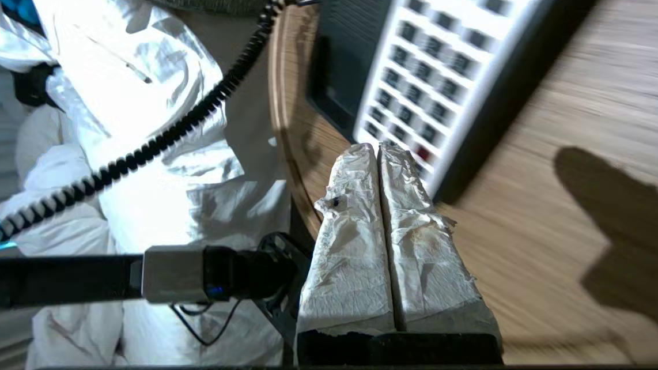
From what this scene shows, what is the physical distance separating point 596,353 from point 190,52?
24.53 inches

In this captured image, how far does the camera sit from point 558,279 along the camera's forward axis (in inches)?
7.21

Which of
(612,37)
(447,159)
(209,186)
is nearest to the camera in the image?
(612,37)

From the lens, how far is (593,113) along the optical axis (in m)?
0.156

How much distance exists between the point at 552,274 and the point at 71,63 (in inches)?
31.72

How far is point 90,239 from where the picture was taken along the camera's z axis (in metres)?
1.238

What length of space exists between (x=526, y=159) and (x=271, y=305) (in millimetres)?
583

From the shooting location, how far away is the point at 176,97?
2.044ft

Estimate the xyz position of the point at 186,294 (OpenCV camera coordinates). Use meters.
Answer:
(-0.202, 0.156, 0.540)

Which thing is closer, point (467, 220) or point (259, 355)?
point (467, 220)

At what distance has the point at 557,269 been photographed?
0.183 m

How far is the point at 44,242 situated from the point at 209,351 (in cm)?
72.1

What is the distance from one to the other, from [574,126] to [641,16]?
4.8 centimetres

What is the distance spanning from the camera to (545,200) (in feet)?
0.594

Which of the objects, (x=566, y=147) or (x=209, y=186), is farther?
(x=209, y=186)

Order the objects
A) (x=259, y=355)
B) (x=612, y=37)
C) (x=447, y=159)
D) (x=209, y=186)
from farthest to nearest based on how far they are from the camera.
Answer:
(x=259, y=355)
(x=209, y=186)
(x=447, y=159)
(x=612, y=37)

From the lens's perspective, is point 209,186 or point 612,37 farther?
point 209,186

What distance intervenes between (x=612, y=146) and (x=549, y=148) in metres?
0.026

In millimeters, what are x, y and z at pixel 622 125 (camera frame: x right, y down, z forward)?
(122, -25, 149)

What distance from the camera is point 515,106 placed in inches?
7.16

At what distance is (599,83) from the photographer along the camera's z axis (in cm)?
15.2

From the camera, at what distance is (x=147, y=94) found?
0.620 m

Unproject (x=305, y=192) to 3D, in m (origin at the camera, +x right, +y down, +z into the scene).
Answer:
(-0.023, 0.007, 0.376)
